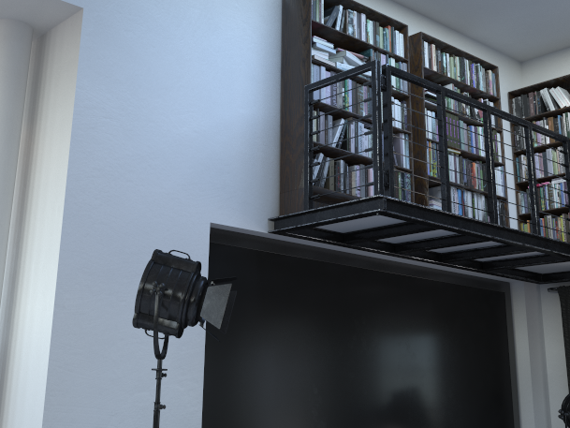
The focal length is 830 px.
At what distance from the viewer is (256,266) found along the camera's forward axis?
213 inches

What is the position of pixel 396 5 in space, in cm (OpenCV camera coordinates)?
(91, -171, 668)

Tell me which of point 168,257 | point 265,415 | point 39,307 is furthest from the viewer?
point 265,415

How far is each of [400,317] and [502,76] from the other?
2685 mm

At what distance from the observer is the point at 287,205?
5.38 m

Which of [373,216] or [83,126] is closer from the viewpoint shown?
[83,126]

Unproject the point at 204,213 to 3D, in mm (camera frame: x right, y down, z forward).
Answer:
(-487, -7, 5023)

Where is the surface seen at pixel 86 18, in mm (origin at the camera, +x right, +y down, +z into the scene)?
(-1138, -1117, 4639)

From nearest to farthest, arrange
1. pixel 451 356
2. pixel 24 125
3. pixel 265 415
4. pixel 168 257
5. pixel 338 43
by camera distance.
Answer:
pixel 168 257, pixel 24 125, pixel 265 415, pixel 338 43, pixel 451 356

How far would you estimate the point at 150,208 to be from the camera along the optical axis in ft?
15.6

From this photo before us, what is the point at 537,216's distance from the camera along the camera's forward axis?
5822 mm

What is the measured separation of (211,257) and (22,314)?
3.88ft

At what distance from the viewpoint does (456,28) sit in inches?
282

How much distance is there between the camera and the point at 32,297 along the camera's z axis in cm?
448

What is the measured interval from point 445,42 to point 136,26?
275cm

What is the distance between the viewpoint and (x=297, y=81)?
5498mm

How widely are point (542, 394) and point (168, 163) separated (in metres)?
4.05

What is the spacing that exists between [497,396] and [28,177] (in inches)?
166

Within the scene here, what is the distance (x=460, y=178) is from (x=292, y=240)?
160 cm

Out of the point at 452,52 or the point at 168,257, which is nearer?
the point at 168,257

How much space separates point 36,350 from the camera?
4.34m

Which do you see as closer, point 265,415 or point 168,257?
point 168,257

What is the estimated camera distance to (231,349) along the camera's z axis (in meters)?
5.17
